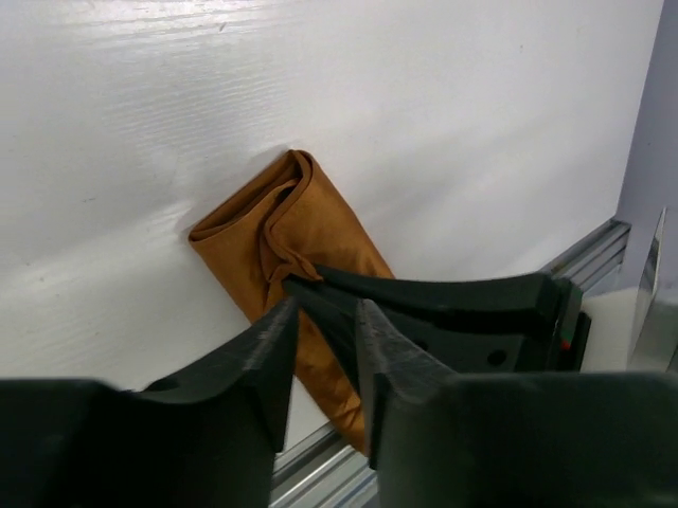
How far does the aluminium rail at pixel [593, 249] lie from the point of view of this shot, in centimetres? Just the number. 56.6
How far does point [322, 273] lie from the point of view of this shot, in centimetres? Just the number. 20.5
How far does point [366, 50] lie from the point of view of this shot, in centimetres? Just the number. 23.2
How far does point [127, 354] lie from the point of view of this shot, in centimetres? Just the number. 20.2
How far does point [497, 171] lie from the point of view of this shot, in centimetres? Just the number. 35.6
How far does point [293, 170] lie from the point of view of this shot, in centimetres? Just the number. 22.2
